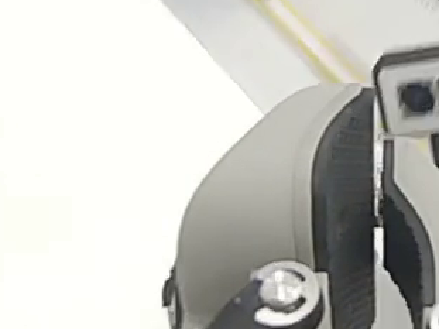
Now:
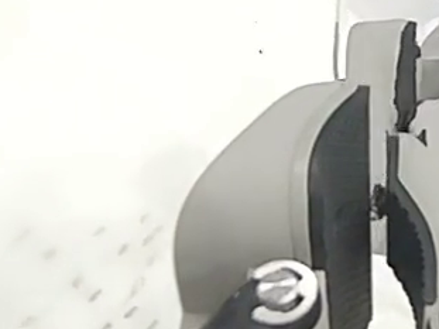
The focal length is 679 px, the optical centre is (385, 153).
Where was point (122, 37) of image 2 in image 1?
[140, 245]
